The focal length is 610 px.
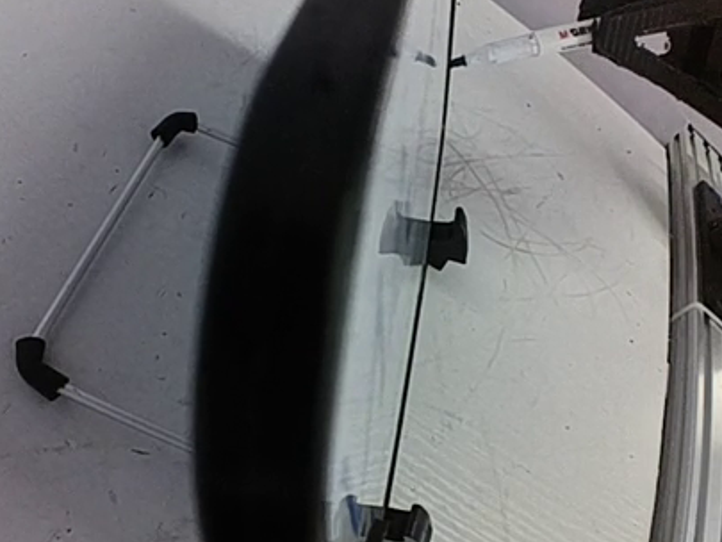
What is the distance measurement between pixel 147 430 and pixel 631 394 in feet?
0.97

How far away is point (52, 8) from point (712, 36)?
345 millimetres

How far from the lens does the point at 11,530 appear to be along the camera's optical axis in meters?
0.17

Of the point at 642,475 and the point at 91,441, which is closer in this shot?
the point at 91,441

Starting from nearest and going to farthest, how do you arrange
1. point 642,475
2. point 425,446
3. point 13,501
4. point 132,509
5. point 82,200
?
point 13,501 → point 132,509 → point 82,200 → point 425,446 → point 642,475

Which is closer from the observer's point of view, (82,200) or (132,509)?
(132,509)

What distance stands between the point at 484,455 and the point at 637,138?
0.46m

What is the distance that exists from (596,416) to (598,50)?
215 mm

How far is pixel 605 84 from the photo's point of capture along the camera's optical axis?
0.64m

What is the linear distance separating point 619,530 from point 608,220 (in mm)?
257

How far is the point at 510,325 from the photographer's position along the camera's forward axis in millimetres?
341

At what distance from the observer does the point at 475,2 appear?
0.58 metres

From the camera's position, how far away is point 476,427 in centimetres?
29.0

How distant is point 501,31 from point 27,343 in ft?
1.74

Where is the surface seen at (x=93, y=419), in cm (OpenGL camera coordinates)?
(-9.8, -5.5, -20.3)

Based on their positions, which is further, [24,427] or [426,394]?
[426,394]

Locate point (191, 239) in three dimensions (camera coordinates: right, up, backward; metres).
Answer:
(-0.076, 0.014, -0.266)

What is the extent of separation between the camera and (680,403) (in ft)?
1.23

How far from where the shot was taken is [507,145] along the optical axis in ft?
1.47

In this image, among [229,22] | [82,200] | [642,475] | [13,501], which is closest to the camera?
[13,501]

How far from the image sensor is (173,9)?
349 millimetres

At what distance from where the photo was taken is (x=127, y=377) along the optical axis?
21.9cm

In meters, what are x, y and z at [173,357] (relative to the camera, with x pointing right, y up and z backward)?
(-0.074, -0.035, -0.233)
